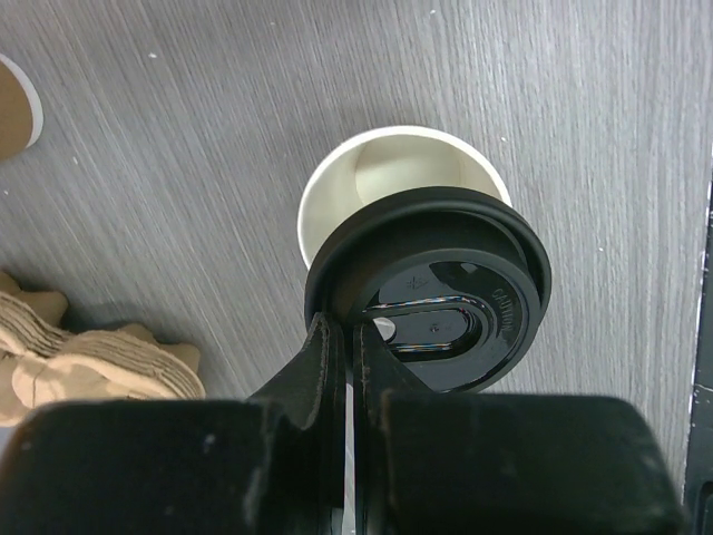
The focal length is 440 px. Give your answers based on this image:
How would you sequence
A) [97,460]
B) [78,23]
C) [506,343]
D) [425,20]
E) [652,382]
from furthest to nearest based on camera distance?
[652,382] > [78,23] > [425,20] > [506,343] > [97,460]

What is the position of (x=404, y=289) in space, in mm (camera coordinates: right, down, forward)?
(15, 6, 138)

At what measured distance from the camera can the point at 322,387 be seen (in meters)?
0.084

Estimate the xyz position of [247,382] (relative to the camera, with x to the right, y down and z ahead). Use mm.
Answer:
(-88, 91, 352)

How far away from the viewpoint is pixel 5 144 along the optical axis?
0.247m

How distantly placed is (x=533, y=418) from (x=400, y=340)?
120mm

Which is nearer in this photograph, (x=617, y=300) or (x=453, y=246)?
(x=453, y=246)

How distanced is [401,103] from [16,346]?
27.9 centimetres

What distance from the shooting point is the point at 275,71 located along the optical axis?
0.242 metres

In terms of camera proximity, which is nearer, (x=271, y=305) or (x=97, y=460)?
(x=97, y=460)

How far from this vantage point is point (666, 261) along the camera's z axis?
265 mm

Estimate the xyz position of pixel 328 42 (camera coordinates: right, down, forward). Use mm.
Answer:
(-16, -121, 233)

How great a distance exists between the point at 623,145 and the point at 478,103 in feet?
0.273

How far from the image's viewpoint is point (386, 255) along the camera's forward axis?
131 mm

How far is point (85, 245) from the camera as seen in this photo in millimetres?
311

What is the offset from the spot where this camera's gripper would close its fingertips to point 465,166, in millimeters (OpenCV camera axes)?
(64, -77, 98)

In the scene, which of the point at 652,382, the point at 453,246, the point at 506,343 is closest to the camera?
the point at 453,246

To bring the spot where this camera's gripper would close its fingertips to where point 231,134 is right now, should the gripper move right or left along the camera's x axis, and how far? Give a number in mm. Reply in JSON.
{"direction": "left", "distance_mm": 72}

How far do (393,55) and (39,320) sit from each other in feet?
0.923

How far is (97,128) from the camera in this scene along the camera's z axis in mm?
270

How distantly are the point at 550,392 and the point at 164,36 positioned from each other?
13.48 inches

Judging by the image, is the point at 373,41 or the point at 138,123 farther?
the point at 138,123

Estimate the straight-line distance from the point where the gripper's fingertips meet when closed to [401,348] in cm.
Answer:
2.2

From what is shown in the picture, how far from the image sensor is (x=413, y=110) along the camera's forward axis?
24.3cm

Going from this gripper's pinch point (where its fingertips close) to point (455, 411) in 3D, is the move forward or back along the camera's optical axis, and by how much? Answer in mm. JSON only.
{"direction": "back", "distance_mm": 116}

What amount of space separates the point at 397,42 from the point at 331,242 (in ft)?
0.472

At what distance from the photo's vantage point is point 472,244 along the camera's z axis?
13.1cm
